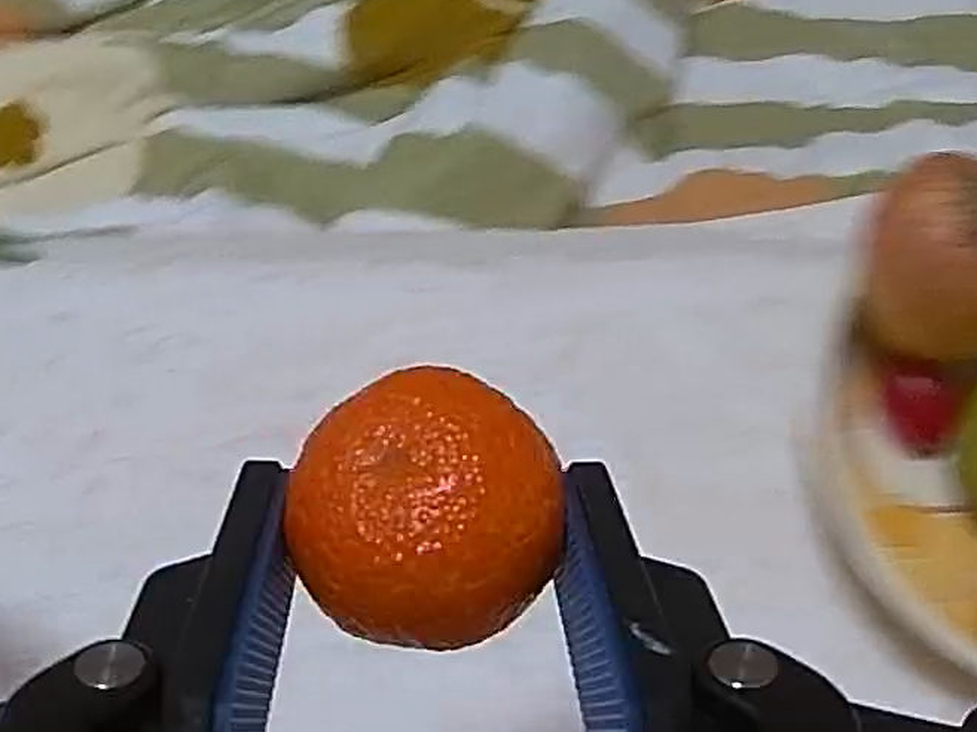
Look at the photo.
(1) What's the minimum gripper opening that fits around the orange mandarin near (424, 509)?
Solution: 35 millimetres.
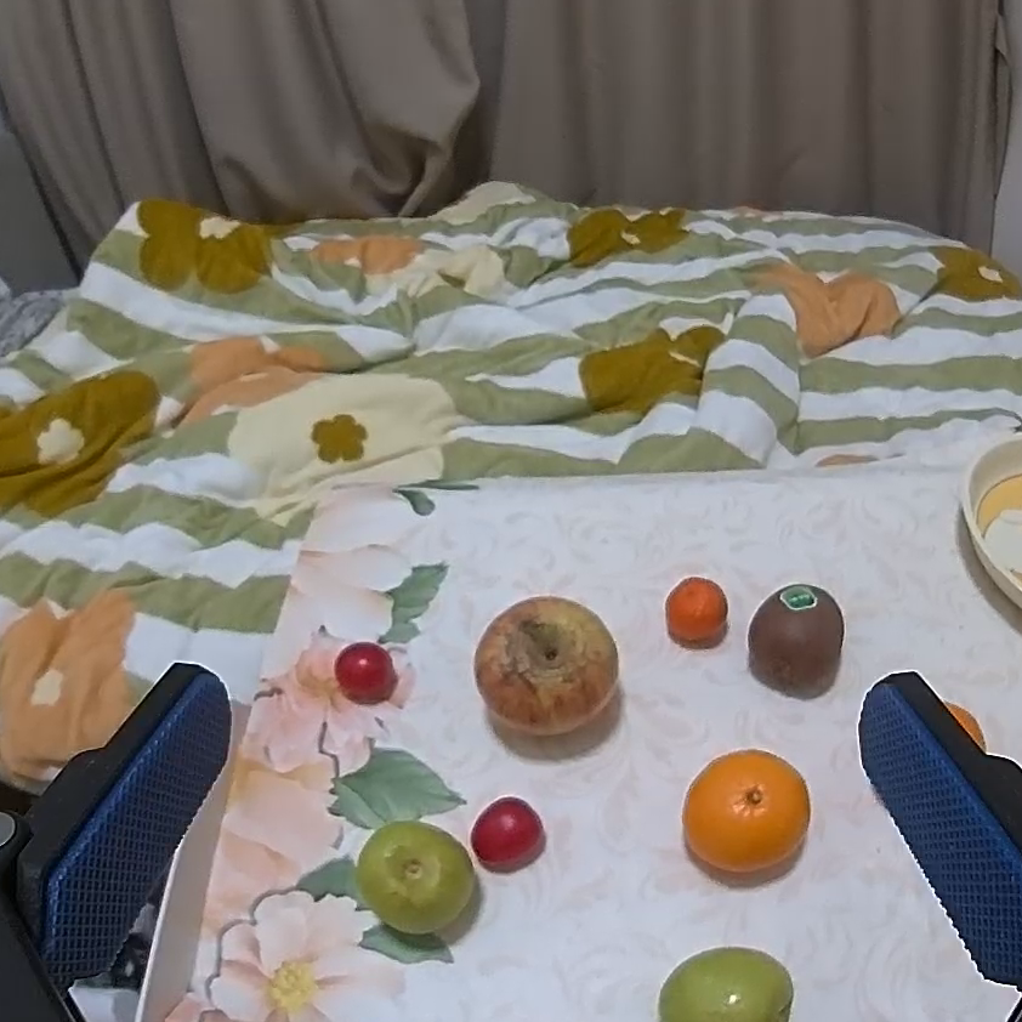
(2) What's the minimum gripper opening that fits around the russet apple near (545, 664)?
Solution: 71 millimetres.
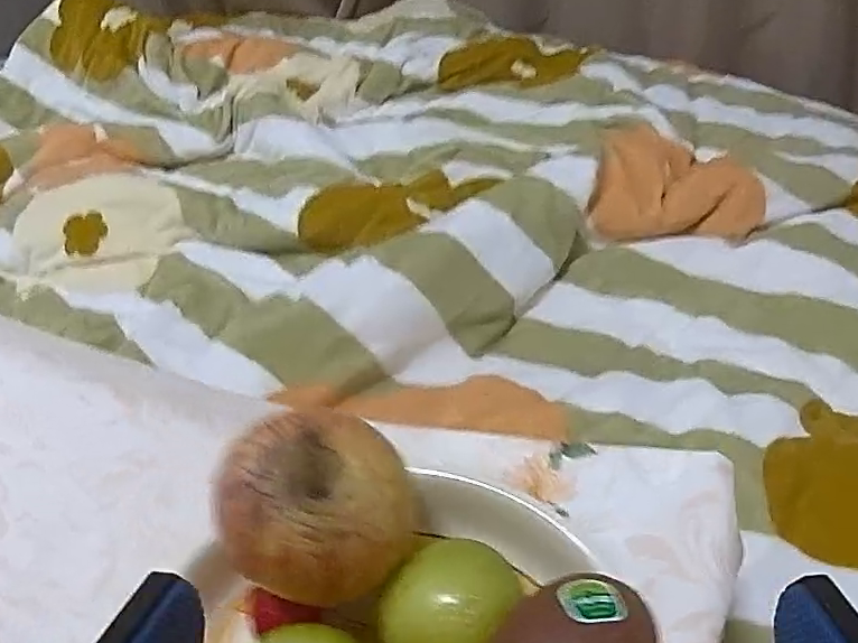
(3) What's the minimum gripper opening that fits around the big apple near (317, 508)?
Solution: 70 millimetres.
